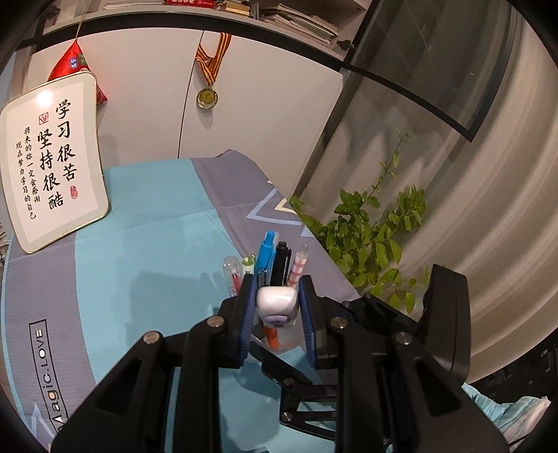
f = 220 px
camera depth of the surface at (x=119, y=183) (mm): 315
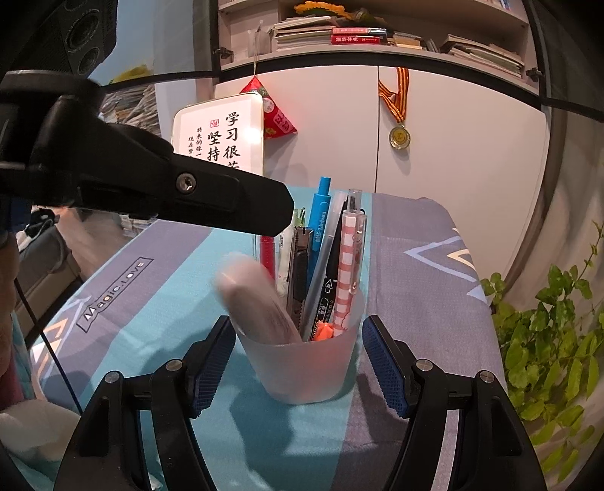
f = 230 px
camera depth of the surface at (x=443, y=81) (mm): 369
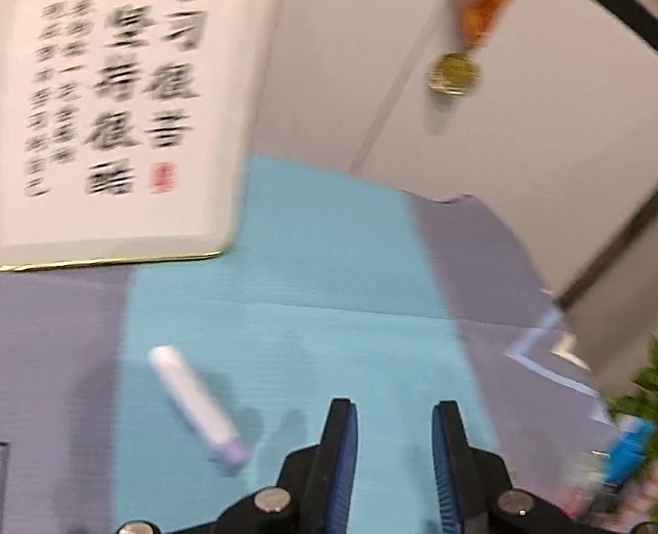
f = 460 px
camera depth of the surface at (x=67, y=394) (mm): 215
